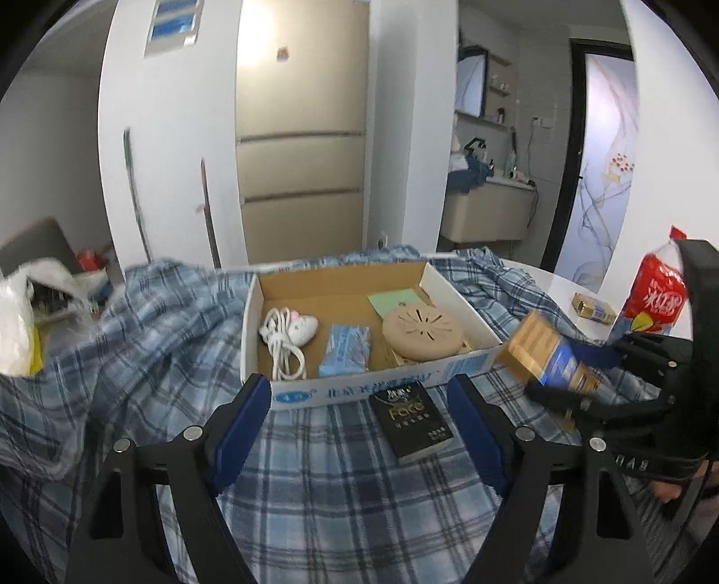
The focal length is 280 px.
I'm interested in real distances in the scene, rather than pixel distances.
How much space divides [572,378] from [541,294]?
211 millimetres

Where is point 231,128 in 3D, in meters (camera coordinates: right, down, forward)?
(-0.684, -0.933, 1.145)

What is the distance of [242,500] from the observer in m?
0.146

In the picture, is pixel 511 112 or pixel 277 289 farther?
pixel 511 112

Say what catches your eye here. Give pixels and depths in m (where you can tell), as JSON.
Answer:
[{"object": "round beige disc", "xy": [423, 334], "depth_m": 0.254}, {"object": "green paper", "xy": [396, 301]}, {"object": "white plastic bag", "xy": [23, 314]}, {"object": "blue plaid cloth", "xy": [315, 490], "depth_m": 0.163}, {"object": "red drink carton", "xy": [654, 296]}, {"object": "blue tissue pack", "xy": [345, 350], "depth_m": 0.244}]

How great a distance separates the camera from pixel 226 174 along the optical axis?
4.197ft

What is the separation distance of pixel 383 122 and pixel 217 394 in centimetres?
158.0

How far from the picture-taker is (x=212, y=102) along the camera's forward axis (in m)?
1.016

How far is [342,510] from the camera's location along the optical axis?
15.1cm

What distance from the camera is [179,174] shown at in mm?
1167

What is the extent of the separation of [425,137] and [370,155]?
18.99 inches

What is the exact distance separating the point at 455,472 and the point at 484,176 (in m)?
1.507

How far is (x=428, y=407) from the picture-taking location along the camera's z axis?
0.679ft

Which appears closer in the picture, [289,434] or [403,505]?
[403,505]

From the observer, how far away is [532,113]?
1.435 meters

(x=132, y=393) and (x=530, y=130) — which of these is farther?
(x=530, y=130)

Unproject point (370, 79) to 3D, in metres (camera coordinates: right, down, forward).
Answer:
(0.068, -1.339, 1.255)

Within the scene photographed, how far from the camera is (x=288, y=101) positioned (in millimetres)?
811
